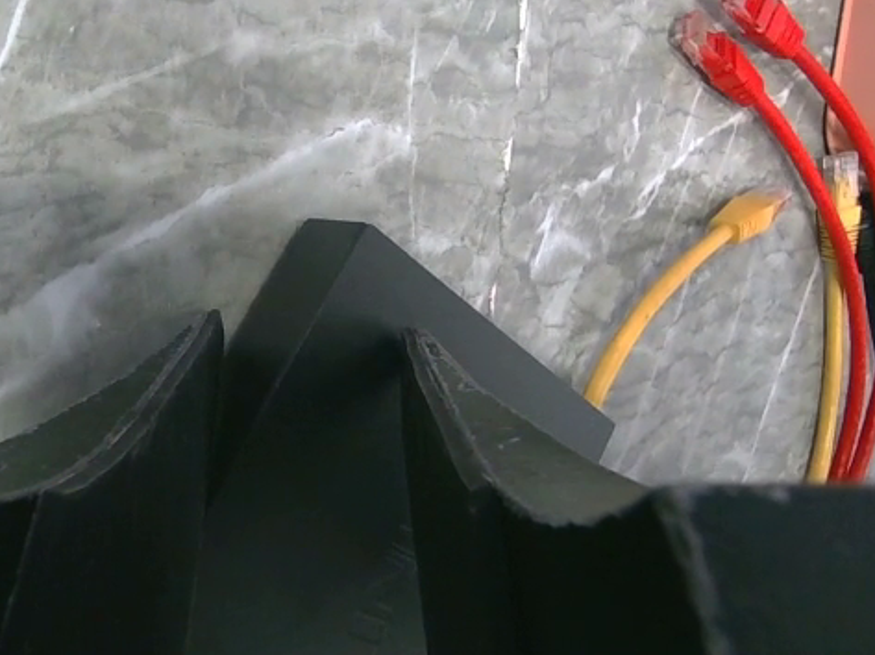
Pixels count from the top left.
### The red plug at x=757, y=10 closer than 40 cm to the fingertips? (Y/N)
Y

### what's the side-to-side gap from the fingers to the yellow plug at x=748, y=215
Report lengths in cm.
14.6 cm to the right

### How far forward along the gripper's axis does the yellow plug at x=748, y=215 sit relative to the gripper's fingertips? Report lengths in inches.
Approx. 3.6 in

